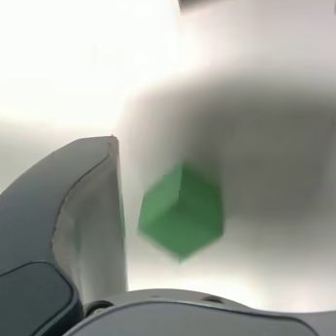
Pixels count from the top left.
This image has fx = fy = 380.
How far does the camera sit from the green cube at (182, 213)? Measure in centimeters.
Close to 23.5 cm.

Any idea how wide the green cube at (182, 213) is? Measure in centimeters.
Something like 5.9 cm.

